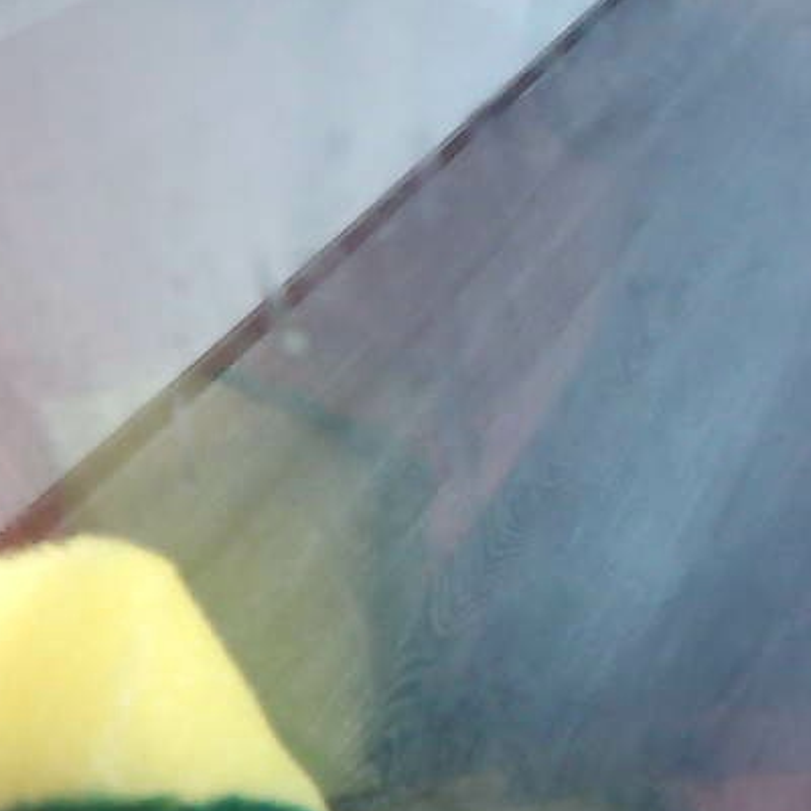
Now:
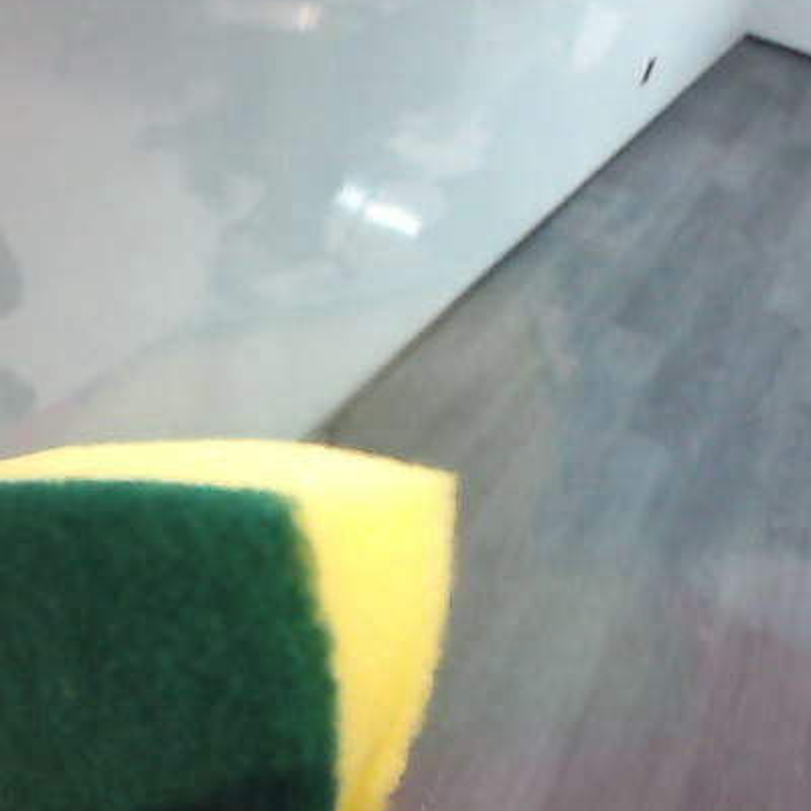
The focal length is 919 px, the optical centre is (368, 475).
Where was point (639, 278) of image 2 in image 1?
out of view
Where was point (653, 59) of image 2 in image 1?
out of view
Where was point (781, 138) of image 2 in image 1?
out of view
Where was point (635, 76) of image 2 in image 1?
out of view
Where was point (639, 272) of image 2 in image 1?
out of view
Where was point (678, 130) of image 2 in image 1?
out of view
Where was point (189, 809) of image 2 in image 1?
on the gripper
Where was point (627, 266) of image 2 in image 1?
out of view
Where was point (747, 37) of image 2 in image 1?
out of view
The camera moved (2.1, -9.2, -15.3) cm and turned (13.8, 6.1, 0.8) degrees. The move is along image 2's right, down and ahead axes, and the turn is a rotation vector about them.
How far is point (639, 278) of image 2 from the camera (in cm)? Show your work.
Same point in image 1: out of view, so can't triangulate
Depth by eye ~ 274.6 cm
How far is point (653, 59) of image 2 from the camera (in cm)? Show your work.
Same point in image 1: out of view, so can't triangulate
Depth by eye ~ 306.3 cm
